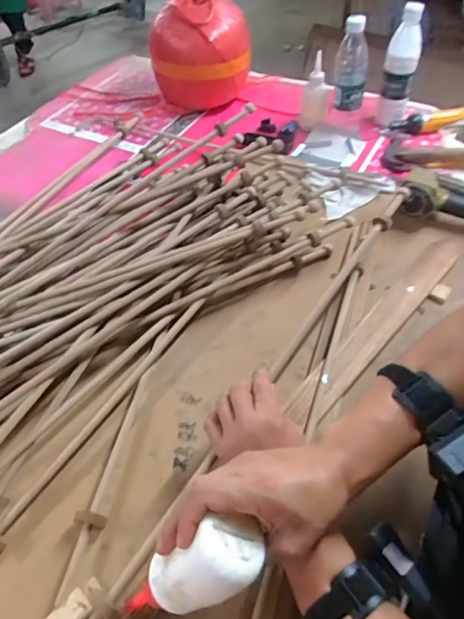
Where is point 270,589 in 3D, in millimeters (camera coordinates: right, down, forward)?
(38, 277, 462)

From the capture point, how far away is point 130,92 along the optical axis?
3.652 feet

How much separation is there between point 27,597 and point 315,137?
870 mm

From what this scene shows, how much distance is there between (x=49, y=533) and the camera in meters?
0.511

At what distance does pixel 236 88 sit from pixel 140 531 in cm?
87.9

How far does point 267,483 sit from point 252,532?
1.69 inches

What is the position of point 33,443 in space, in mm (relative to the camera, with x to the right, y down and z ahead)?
(-238, 160, 558)

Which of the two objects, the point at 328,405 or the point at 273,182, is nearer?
the point at 328,405

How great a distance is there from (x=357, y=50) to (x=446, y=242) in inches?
16.11

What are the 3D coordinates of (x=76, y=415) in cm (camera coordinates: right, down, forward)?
(-19.7, 13.4, 59.2)

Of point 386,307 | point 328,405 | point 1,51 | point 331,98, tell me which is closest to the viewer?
point 328,405

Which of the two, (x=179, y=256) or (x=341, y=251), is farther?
(x=341, y=251)

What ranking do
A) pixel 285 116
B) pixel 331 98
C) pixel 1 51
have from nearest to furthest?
pixel 331 98, pixel 285 116, pixel 1 51

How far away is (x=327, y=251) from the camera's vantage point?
2.412 ft

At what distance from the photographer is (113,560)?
0.485 metres

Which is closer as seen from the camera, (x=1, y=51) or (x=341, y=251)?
(x=341, y=251)

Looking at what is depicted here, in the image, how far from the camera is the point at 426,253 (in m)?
0.723

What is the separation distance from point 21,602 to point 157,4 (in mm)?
2569

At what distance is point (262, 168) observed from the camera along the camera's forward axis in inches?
28.73

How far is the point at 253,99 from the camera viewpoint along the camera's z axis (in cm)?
105.0

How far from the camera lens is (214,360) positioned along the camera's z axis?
64.3 centimetres

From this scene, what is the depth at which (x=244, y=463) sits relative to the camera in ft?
1.221

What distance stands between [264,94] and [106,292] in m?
0.680
